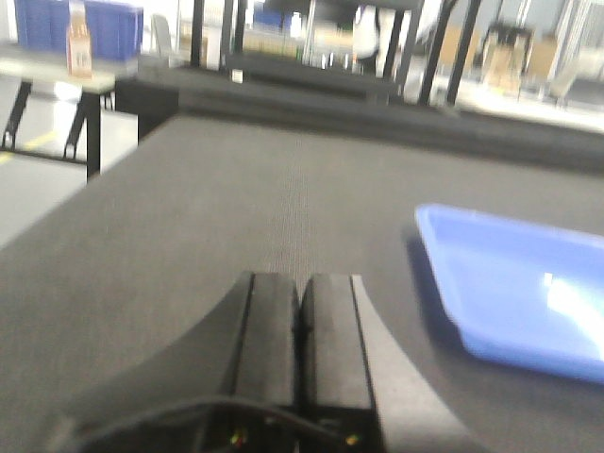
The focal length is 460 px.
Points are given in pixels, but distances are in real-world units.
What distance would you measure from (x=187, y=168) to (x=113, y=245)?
253 mm

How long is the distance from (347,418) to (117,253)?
0.394 meters

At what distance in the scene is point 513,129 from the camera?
0.970 meters

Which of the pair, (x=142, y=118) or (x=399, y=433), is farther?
(x=142, y=118)

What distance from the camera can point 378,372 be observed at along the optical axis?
7.9 cm

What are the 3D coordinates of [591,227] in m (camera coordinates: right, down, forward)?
(0.445, 0.033, 0.696)

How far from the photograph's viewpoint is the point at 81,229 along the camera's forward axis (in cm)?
45.9

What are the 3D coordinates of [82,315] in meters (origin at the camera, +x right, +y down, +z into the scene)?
(-0.150, 0.079, 0.338)

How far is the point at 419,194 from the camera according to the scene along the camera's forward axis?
71.7 cm

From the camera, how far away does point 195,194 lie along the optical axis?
583mm

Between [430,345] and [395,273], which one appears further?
[395,273]

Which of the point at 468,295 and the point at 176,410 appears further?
the point at 468,295

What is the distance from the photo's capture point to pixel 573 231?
2.146ft

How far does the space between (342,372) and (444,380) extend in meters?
0.286

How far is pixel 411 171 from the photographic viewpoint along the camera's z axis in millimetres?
827

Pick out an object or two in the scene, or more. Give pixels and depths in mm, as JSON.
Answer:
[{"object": "blue tray", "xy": [519, 282], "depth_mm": 486}]

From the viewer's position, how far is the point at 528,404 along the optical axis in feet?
1.048

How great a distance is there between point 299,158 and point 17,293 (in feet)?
1.718
